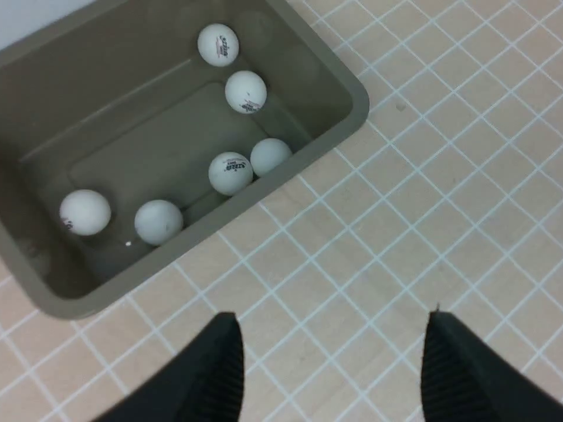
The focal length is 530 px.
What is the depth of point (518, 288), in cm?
49.0
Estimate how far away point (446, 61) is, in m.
0.574
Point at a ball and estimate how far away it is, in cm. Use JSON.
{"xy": [244, 85], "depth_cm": 49.8}
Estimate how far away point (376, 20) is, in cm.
58.5
